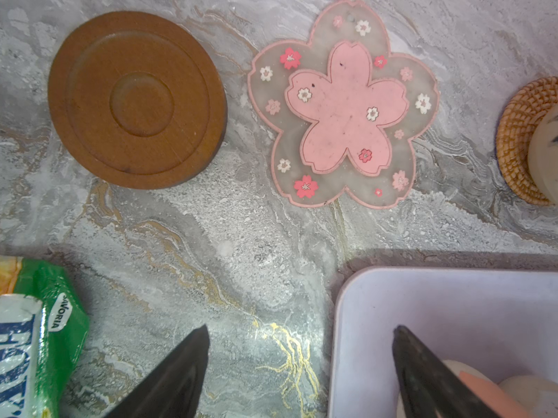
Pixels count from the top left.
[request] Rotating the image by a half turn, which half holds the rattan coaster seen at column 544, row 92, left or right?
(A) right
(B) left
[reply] (B)
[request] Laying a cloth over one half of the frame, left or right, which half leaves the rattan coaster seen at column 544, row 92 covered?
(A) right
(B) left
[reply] (A)
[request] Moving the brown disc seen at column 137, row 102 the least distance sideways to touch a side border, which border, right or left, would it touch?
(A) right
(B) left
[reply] (B)
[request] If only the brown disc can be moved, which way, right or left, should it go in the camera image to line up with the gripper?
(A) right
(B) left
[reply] (A)
